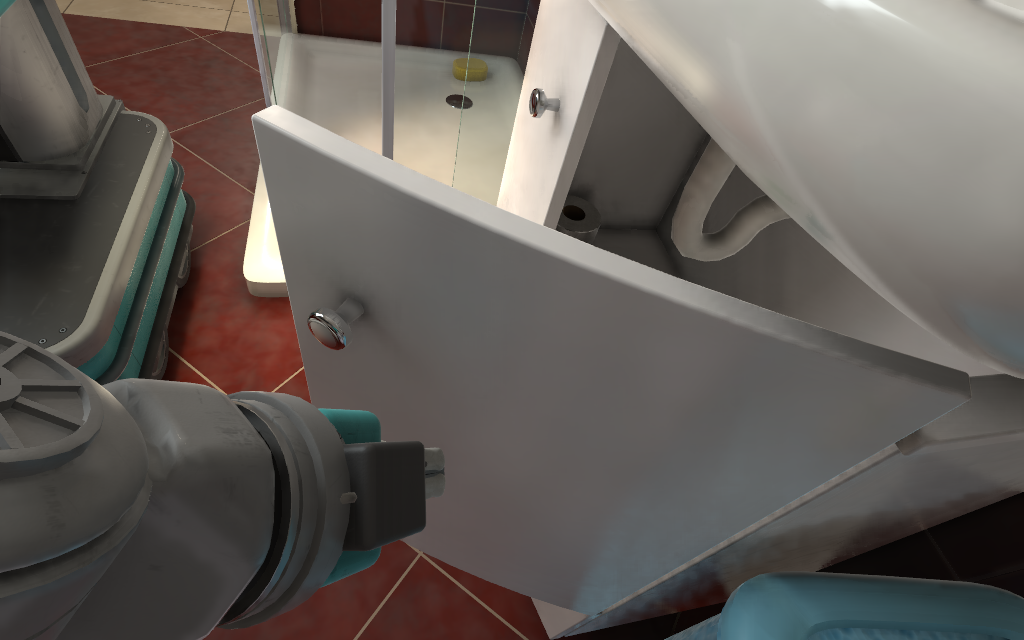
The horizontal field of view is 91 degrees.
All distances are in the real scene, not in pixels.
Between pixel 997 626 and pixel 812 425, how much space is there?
0.29m

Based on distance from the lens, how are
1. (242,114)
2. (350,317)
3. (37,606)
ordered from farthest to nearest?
1. (242,114)
2. (350,317)
3. (37,606)

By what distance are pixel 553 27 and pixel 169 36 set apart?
1.69 meters

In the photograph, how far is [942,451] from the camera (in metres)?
0.27

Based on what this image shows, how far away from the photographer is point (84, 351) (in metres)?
0.65

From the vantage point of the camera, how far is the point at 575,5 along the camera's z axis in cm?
44.4

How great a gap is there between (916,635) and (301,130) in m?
0.49

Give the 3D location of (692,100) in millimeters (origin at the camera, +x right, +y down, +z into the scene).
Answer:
(60, -72, 168)

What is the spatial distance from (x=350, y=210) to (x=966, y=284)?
0.720 ft

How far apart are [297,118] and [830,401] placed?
0.882ft

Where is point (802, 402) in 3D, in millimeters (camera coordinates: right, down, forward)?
(130, 37, 226)

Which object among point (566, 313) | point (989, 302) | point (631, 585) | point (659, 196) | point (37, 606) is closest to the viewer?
point (37, 606)

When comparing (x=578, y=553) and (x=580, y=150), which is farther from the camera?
(x=580, y=150)

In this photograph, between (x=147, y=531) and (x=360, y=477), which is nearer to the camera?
(x=147, y=531)

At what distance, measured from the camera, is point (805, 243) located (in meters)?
0.68

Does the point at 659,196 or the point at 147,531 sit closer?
the point at 147,531

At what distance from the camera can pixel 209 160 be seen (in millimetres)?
1287

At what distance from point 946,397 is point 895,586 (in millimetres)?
247

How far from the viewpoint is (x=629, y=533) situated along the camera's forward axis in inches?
14.79

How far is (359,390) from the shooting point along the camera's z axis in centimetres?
36.2

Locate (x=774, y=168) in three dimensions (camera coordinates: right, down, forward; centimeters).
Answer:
(7.1, -4.1, 13.8)

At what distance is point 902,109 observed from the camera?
0.328 feet

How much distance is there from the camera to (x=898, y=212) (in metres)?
0.11
